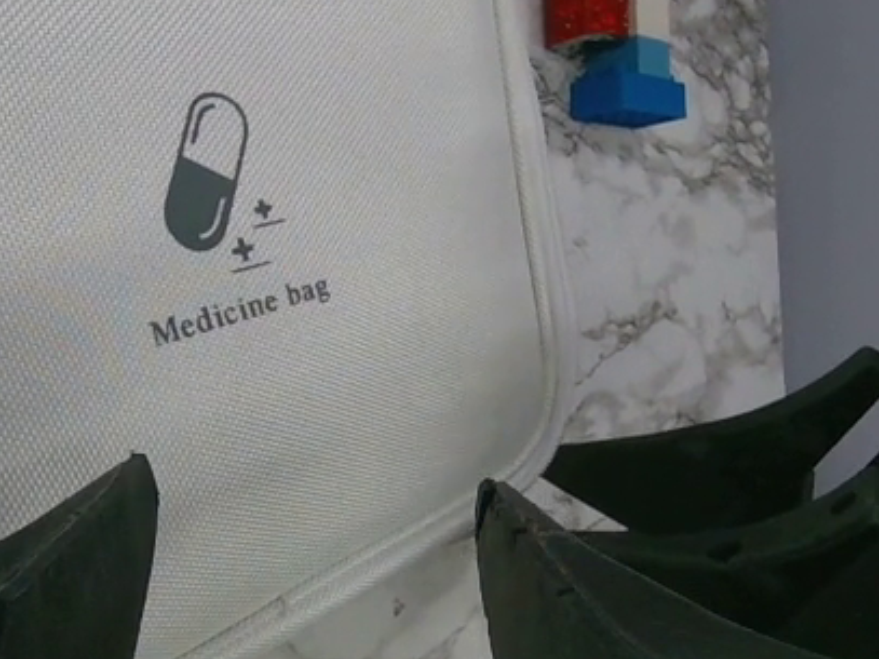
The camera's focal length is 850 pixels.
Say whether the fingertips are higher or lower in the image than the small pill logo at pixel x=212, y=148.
lower
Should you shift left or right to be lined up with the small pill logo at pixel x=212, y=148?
left
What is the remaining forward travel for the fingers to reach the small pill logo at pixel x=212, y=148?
roughly 99 mm
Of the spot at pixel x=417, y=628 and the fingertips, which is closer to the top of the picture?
the fingertips
